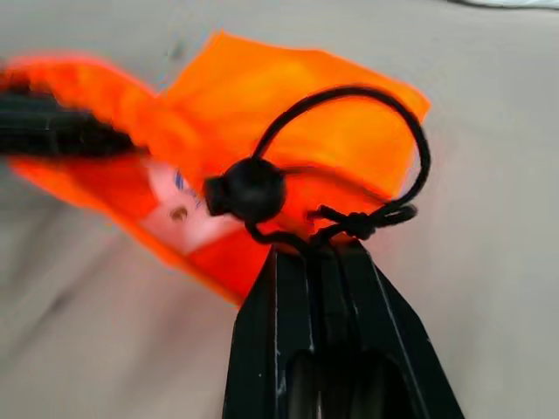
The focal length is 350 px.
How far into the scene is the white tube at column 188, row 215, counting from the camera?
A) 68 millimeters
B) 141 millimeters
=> B
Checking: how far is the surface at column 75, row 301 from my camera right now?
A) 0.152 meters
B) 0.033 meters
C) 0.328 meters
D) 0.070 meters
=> A
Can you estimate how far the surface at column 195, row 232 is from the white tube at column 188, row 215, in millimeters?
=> 8 millimeters.
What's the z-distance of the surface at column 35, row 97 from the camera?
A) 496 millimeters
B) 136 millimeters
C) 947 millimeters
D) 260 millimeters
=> B
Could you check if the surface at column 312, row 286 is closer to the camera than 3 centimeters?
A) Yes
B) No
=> B
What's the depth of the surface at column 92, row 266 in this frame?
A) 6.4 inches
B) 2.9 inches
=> A
